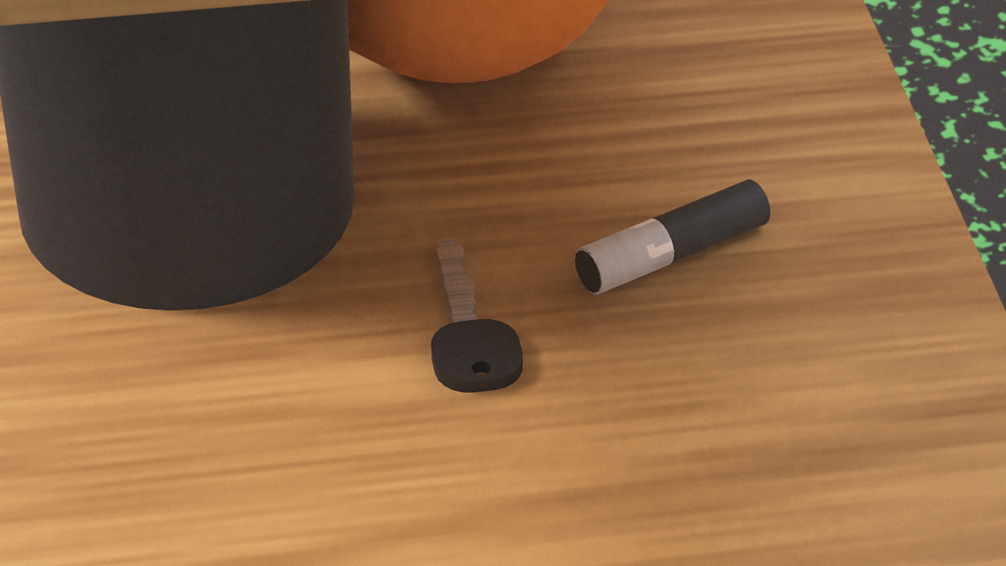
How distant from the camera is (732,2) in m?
0.606

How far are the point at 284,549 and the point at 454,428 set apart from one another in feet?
0.149

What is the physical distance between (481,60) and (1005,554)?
0.162 meters

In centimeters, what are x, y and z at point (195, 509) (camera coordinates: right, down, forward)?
(-5.9, 4.3, 48.0)

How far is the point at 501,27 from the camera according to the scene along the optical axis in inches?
21.36

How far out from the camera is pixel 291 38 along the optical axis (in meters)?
0.490

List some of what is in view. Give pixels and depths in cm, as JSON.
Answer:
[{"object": "battery", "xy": [672, 237], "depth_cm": 52.7}]

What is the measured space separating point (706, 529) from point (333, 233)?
0.111m

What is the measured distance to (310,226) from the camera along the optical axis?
52.4cm

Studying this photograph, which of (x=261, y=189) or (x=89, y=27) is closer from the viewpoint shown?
(x=89, y=27)

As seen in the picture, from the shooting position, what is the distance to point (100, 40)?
47.7 cm

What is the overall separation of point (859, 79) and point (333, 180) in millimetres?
134

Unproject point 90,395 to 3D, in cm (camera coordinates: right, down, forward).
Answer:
(-8.3, 2.3, 50.3)

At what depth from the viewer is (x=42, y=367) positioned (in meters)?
0.508

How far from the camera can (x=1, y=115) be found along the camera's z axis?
57.0 cm

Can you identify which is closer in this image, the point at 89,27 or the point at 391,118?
the point at 89,27

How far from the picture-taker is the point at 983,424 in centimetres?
49.9

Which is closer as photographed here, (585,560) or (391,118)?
(585,560)
